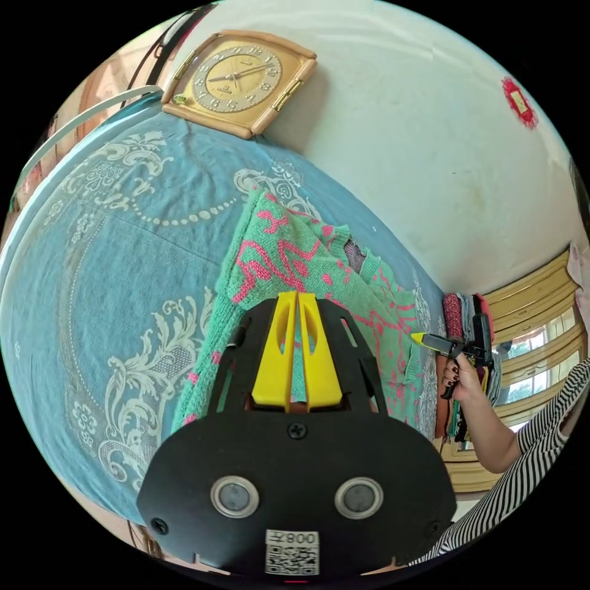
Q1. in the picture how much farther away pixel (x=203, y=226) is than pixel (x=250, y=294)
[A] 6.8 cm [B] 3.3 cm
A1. B

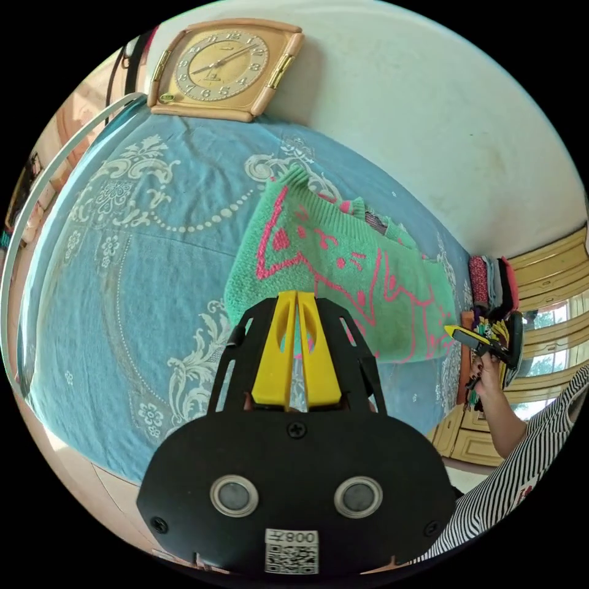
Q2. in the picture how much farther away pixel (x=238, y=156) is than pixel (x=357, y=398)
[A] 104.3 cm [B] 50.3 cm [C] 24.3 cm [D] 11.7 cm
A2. C

